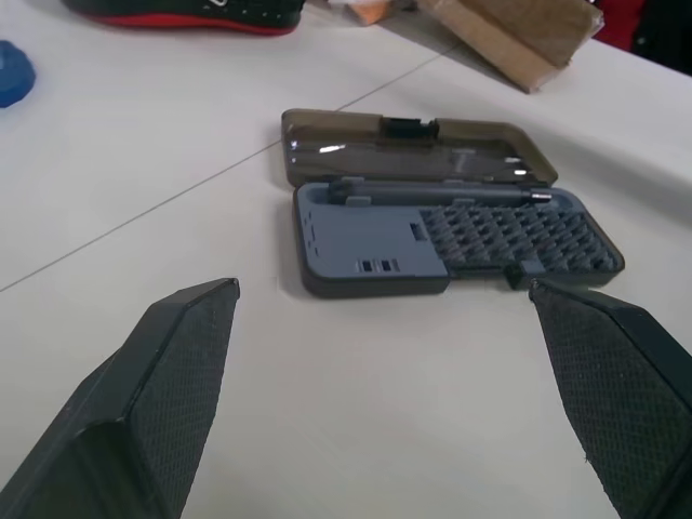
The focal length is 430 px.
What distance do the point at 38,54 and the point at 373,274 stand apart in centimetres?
34.1

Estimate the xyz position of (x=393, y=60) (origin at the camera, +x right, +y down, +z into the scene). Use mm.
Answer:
(50, -214, 454)

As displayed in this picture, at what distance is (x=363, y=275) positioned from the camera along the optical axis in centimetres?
22.6

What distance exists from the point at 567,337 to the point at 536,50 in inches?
19.27

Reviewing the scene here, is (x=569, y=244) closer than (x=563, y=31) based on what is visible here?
Yes

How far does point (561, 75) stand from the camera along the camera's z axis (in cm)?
51.5

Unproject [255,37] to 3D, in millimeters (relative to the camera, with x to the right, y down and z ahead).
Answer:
(-92, -229, 436)

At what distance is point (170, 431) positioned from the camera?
67 millimetres

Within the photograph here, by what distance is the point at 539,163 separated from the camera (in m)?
0.34

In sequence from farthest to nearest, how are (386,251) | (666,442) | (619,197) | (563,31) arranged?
(563,31) → (619,197) → (386,251) → (666,442)

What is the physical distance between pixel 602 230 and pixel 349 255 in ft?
0.58

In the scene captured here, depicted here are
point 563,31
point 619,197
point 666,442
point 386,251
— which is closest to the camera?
point 666,442

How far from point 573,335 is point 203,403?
0.07m

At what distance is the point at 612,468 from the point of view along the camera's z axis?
72 mm

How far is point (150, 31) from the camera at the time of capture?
40.7 cm

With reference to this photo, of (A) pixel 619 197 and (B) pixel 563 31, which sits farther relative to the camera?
(B) pixel 563 31

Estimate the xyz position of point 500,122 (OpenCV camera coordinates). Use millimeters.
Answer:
(133, -119, 368)

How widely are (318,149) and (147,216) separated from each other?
0.12m

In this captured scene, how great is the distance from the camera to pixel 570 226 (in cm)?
28.2

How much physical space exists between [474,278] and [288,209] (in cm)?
12.2

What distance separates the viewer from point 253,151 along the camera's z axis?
30.6 cm

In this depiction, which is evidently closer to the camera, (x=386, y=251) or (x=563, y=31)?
(x=386, y=251)

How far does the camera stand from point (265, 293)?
0.23 m
